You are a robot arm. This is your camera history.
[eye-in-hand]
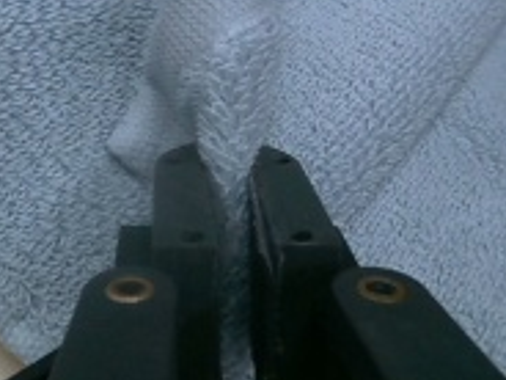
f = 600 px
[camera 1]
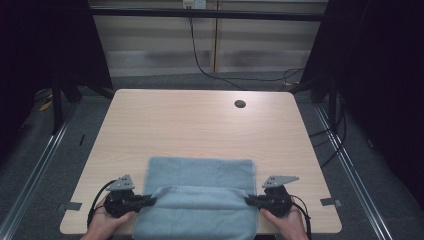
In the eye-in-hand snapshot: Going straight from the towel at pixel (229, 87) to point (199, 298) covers 4 centimeters.
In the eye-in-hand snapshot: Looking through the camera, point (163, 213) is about 8 centimeters away.
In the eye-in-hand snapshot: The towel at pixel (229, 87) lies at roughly 10 centimeters from the camera.
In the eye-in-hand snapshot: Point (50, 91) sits 11 centimeters from the camera.
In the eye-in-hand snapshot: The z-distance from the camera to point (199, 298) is 8 centimeters.
